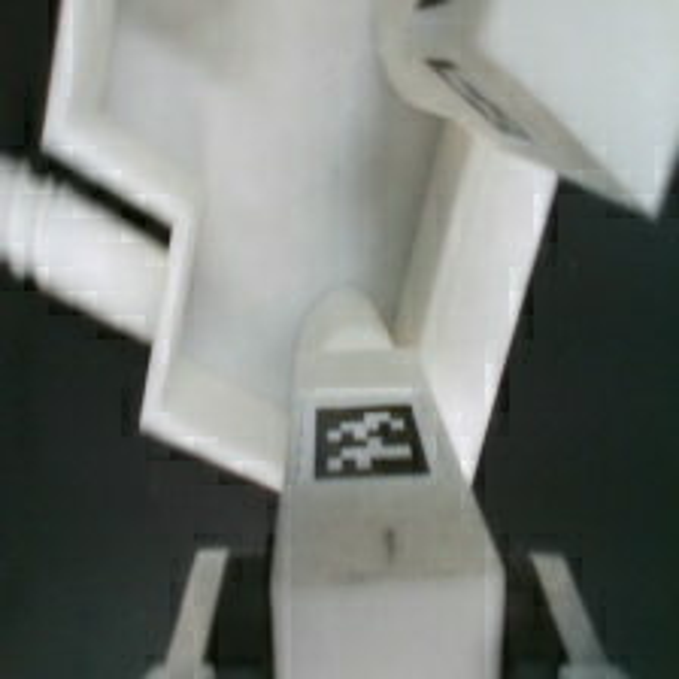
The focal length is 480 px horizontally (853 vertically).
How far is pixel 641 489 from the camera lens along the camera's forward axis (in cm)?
18.5

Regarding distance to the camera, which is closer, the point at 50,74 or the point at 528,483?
the point at 50,74

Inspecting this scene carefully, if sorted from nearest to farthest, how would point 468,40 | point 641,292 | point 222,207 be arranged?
point 468,40 → point 222,207 → point 641,292

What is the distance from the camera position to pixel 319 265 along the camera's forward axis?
15.4 centimetres

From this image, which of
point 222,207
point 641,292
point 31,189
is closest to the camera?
point 31,189

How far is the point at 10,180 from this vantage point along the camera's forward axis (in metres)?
0.123

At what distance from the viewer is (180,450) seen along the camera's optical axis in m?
0.158

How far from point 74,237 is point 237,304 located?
4.6 centimetres

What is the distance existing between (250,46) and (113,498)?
9.3 cm

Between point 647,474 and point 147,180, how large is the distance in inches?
7.27

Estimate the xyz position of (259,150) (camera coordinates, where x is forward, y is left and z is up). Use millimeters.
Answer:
(145, 26, 31)

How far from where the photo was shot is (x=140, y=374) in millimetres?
152

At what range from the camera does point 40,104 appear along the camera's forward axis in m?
0.136

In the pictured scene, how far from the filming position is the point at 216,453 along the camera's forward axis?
13.1 centimetres

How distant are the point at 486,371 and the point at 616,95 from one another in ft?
0.249

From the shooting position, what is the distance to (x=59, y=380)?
14.9 cm

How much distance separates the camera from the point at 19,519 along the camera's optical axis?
15.5 cm

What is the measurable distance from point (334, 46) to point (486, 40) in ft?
0.285

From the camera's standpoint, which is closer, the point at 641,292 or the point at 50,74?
the point at 50,74

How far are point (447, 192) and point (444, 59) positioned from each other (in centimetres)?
5.3

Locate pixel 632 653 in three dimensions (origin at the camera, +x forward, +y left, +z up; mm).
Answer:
(198, -118, -74)

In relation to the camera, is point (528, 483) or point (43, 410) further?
point (528, 483)

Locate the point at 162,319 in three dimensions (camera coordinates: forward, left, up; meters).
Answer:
(0.124, 0.047, 0.002)
